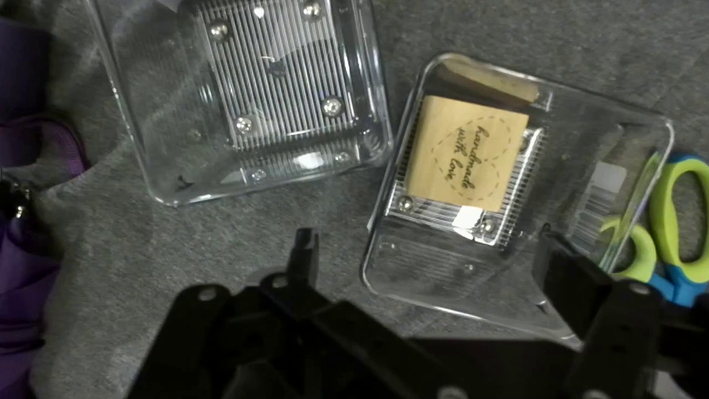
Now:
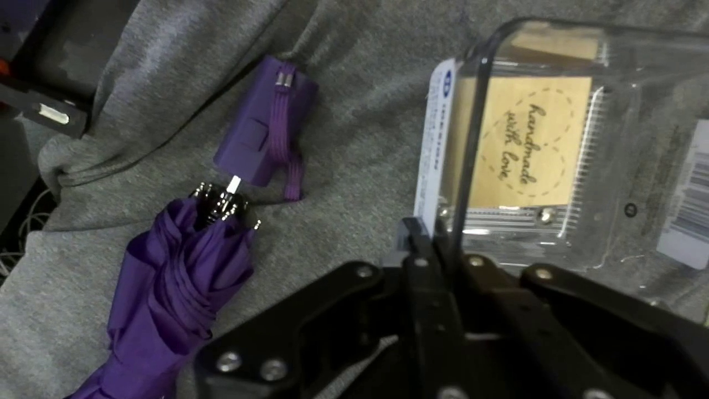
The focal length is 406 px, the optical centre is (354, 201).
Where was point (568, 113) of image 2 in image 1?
moved
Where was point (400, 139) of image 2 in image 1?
[177, 71]
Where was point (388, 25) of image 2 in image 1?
out of view
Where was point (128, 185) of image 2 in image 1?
out of view
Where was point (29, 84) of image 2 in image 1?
out of view
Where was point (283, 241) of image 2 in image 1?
[92, 225]
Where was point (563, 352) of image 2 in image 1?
on the gripper
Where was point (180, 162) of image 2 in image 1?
out of view
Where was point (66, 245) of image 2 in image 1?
out of view
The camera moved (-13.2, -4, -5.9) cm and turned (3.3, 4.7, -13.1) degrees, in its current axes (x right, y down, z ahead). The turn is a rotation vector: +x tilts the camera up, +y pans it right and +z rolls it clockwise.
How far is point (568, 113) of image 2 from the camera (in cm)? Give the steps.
Same point in image 1: it moved, so can't triangulate
Depth ≈ 18.3 cm
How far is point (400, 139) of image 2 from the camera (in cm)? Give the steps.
Same point in image 1: (177, 71)
Lens distortion: small
With the camera's turn undone = (177, 71) rotated by (-3.3, -4.7, 13.1) degrees = (173, 51)
Shift in x = 173 - 400 = -227 px
Pixels from centre = 173 - 354 = -181 px
Depth = (focal length × move right - pixels from centre × move ahead) / shift = (406 × (-13.2) - (-181) × (-5.9)) / (-227) = (-5359.2 - 1067.9) / (-227) = -6427.1 / (-227) = 28.3 cm
